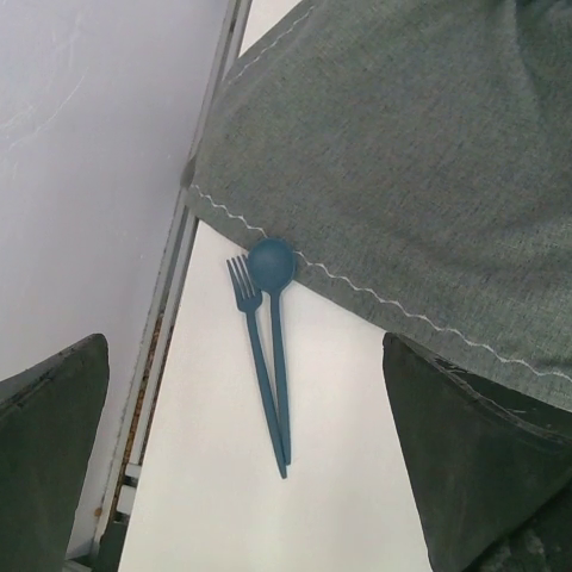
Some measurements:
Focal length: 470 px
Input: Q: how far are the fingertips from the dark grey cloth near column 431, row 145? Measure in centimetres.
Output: Roughly 30.2 centimetres
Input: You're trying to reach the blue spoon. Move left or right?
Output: Right
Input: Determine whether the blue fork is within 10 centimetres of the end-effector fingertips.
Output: Nope
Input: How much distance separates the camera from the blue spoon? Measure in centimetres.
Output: Roughly 37.7 centimetres
